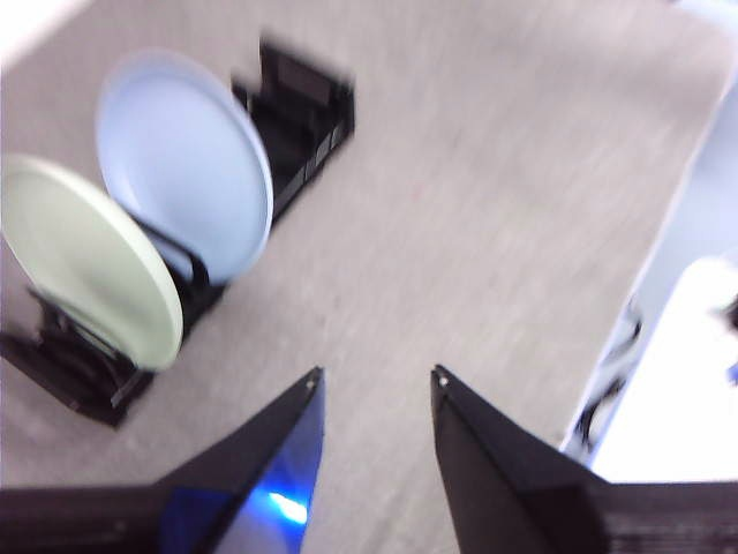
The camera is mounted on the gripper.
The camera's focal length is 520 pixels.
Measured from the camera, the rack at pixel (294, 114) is 594 millimetres away.
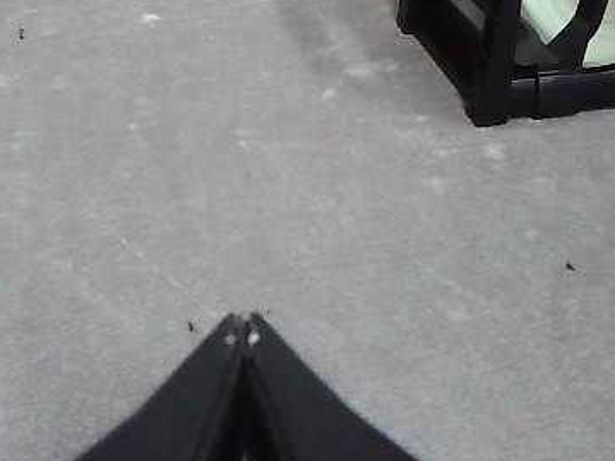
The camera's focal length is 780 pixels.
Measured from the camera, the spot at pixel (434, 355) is 270 millimetres away.
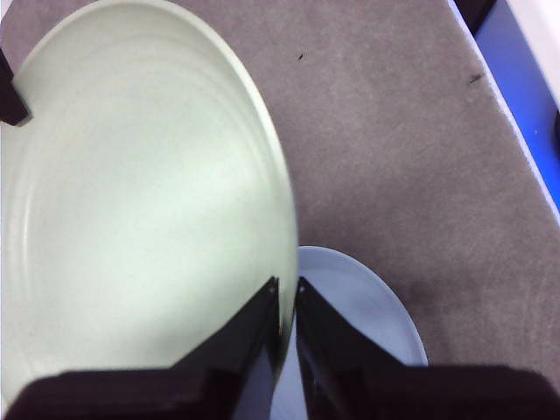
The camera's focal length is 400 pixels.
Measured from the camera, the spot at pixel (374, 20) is 335 millimetres away.
